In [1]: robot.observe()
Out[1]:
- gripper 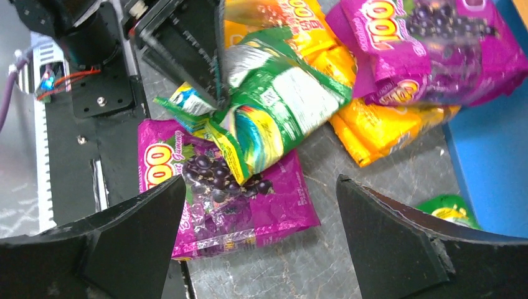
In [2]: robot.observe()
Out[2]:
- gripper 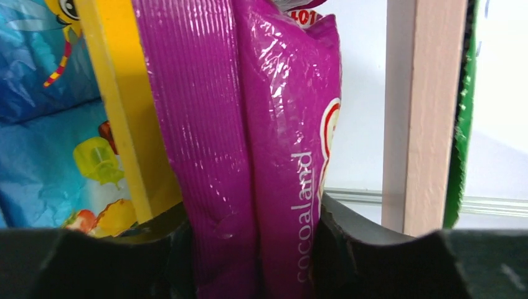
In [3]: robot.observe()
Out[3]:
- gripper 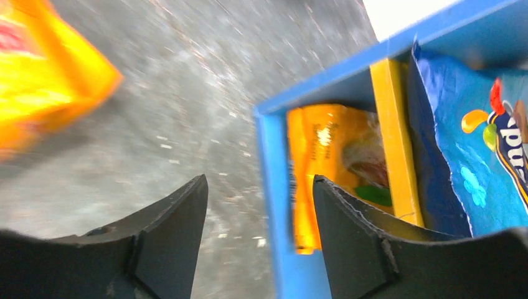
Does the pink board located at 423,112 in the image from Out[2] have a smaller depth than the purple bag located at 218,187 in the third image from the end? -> yes
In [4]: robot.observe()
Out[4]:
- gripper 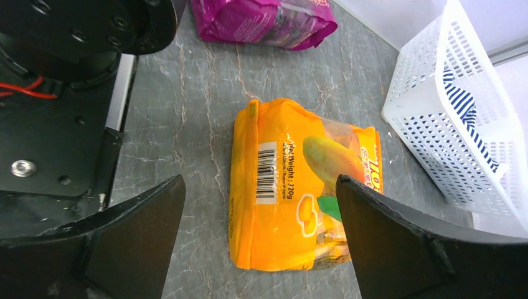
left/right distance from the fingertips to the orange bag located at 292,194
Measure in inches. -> 1 inch to the right
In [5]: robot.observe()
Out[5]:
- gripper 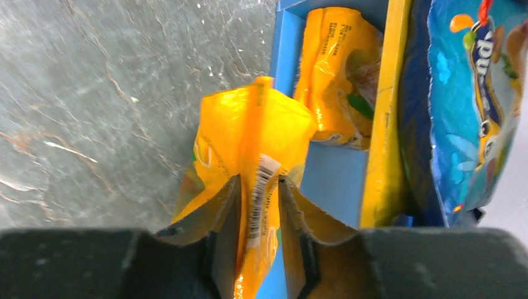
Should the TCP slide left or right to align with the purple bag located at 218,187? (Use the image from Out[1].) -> left
